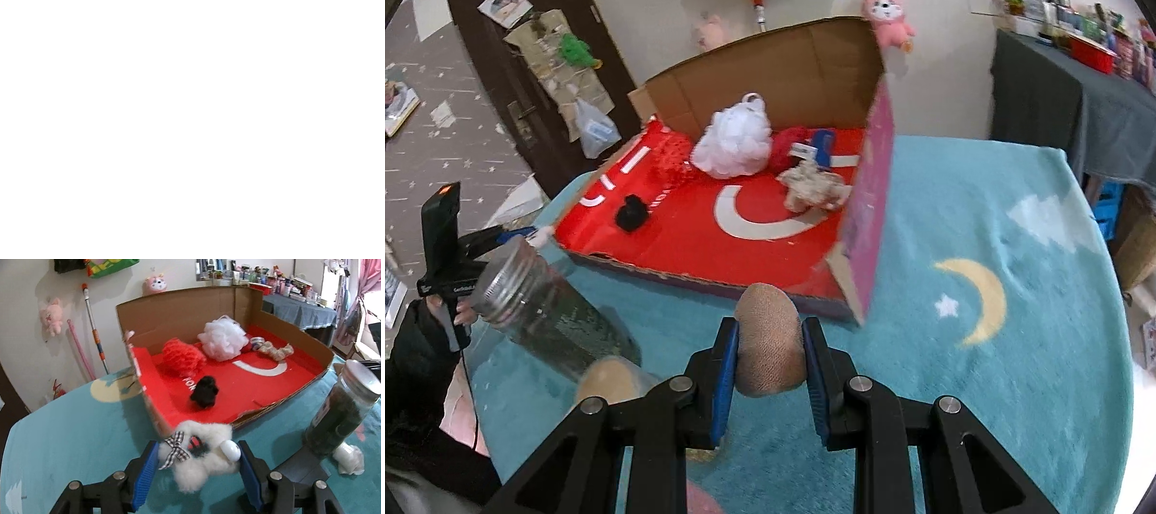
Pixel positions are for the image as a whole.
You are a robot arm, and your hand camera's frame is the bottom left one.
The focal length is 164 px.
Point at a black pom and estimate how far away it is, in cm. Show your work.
Pixel: (205, 392)
Endpoints: (195, 386), (216, 397)
Size in the image = √((216 - 195)² + (397 - 386)²) = 24 px
Physical size ≈ 3.4 cm
Depth = focal length · physical size / size in the image = 164 · 3.4 / 24 = 23.2 cm
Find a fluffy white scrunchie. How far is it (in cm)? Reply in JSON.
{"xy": [201, 454], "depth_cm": 11.7}
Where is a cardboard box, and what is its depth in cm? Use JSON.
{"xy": [181, 313], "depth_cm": 32.0}
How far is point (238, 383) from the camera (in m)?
0.274
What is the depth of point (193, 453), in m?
0.123
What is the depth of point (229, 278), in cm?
103.0
